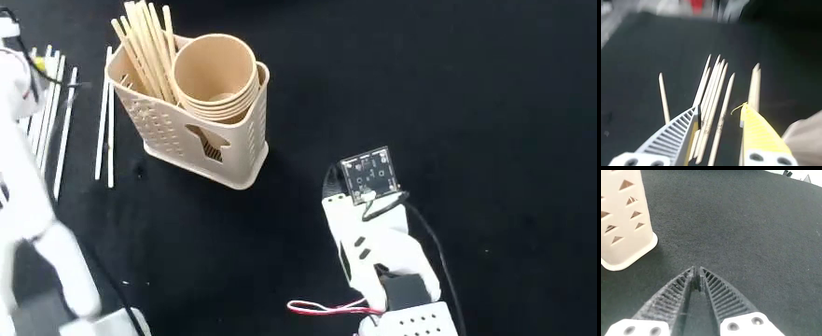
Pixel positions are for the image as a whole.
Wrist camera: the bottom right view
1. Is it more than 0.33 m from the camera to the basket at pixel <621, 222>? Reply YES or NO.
NO
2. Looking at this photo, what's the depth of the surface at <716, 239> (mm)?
236 mm
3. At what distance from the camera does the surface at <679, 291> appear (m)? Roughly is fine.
0.11 m
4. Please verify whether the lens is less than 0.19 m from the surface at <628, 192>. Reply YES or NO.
YES
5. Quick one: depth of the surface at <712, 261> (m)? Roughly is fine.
0.21 m
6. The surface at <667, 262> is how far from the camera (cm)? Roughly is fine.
20 cm
